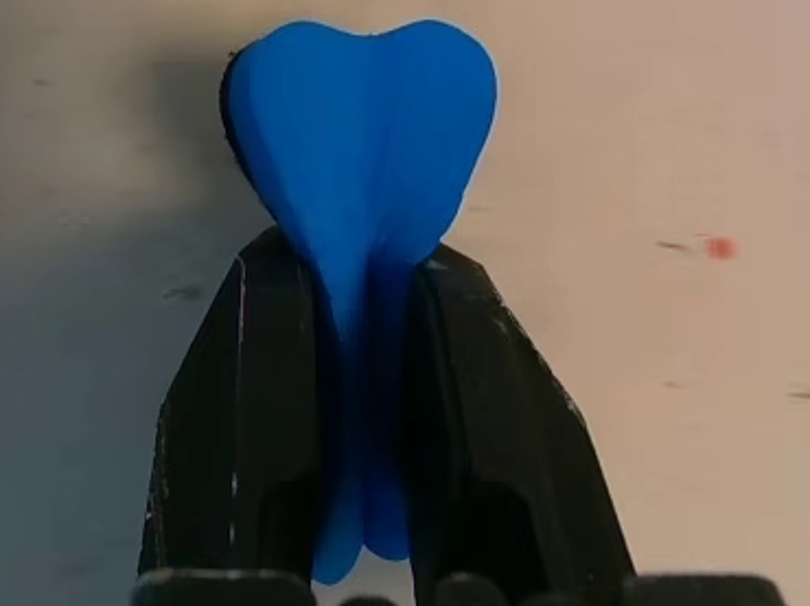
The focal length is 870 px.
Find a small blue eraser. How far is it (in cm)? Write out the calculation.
Position in the image: (371, 145)
Edges: (360, 37), (368, 549)
Size in pixels = sqrt((368 - 360)^2 + (549 - 37)^2) = 512 px
Actual size ≈ 6.6 cm
Depth = focal length * actual size / size in pixels = 870 * 6.6 / 512 = 11.2 cm
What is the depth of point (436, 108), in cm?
10.8
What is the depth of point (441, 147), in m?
0.108
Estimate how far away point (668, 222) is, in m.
0.139
